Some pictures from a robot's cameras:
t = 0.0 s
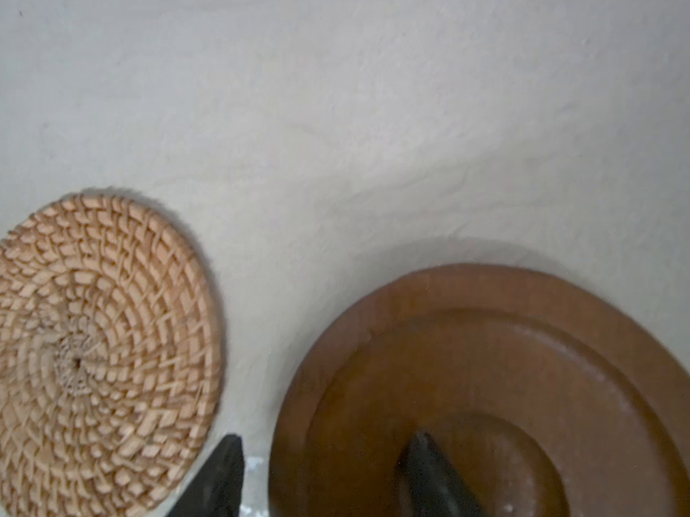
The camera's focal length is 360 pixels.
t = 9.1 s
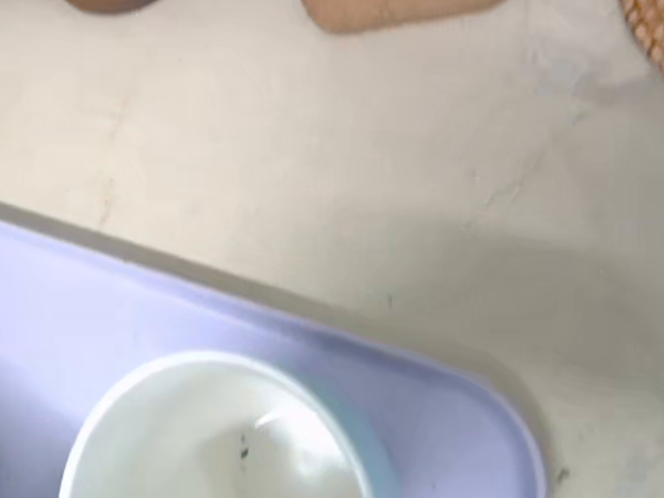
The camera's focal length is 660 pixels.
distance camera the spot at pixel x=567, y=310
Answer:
256mm
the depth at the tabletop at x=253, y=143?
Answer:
288mm
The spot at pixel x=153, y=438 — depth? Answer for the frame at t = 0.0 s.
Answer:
112mm
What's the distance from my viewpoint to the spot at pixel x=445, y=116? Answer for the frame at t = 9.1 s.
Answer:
276mm
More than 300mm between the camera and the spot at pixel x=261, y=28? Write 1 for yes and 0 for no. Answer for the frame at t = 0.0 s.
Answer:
0
